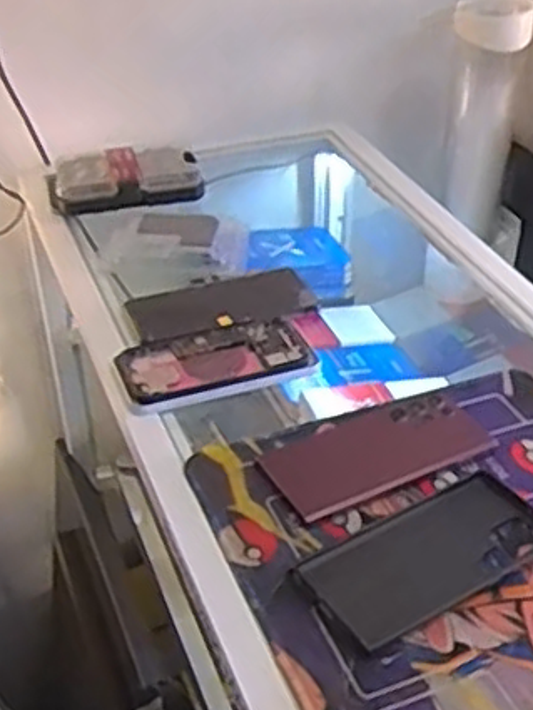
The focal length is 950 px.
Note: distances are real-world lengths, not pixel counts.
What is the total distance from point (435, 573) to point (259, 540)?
0.377 ft

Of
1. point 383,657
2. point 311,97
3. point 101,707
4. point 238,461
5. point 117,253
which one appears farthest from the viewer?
point 311,97

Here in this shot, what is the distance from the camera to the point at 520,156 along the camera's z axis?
3.883ft

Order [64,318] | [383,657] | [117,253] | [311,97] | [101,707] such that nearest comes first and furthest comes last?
[383,657] → [117,253] → [101,707] → [64,318] → [311,97]

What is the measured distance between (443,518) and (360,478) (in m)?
0.06

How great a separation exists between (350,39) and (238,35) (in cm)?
14.2

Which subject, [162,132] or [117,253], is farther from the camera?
[162,132]

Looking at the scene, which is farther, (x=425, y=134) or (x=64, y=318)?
(x=425, y=134)

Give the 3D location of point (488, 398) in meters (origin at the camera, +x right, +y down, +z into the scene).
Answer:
(0.174, 0.035, 0.737)

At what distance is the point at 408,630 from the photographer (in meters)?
0.55

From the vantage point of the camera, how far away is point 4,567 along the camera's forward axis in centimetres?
129.5

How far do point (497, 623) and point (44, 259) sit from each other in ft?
2.25

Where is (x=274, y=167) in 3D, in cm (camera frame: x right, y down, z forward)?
(1.1, -22.2, 115.7)

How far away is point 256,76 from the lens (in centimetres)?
119.8

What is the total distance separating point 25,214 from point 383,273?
0.46 meters

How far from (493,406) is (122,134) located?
63.9 cm

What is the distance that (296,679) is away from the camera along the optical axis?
1.721 feet

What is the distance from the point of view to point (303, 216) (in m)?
1.25

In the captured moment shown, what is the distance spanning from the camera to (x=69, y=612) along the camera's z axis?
3.860 feet

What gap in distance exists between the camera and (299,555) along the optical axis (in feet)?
1.96

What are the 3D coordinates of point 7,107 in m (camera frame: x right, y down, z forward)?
(-0.255, -0.242, 0.965)

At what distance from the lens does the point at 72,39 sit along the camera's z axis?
42.68 inches

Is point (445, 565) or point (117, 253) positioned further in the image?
point (117, 253)
